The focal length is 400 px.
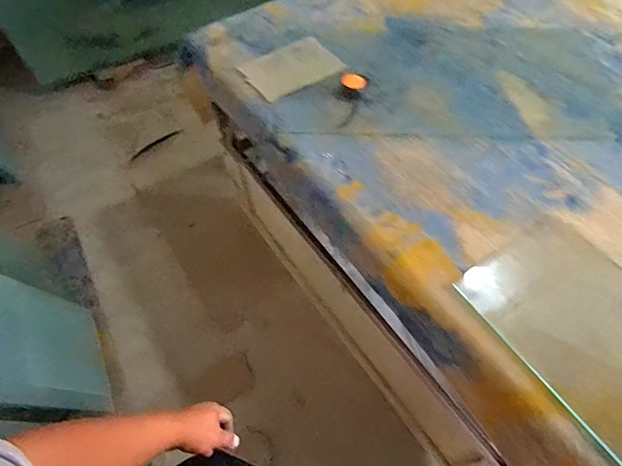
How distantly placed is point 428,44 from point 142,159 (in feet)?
5.91

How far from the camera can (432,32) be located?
126.6 centimetres

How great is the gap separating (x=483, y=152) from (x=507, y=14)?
0.66 meters

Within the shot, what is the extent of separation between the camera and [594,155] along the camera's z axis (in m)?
0.97

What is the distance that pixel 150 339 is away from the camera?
6.014 feet

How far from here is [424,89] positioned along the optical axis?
1121mm

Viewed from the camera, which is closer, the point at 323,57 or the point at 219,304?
the point at 323,57

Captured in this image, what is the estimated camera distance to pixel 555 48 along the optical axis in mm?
1177

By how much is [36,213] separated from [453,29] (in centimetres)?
217.8

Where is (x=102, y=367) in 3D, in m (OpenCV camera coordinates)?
(-0.936, 0.605, 1.785)

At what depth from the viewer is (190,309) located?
1.89 metres

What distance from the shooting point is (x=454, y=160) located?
0.96 m

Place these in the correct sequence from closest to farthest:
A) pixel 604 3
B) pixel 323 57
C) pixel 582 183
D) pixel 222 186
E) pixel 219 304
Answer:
pixel 582 183, pixel 323 57, pixel 604 3, pixel 219 304, pixel 222 186

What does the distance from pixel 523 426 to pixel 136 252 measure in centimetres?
184.6

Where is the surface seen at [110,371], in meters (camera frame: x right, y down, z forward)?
(-0.885, 0.617, 1.758)

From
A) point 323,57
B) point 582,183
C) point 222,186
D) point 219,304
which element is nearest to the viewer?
point 582,183

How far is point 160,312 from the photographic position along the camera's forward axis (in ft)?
6.15

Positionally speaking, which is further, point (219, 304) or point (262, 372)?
point (219, 304)

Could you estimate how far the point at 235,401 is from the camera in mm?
1582

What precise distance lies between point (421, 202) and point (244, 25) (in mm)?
852

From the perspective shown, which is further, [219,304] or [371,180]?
[219,304]

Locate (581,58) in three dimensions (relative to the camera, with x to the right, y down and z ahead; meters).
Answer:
(0.775, -0.498, 1.137)

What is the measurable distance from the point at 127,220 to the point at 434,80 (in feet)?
5.38
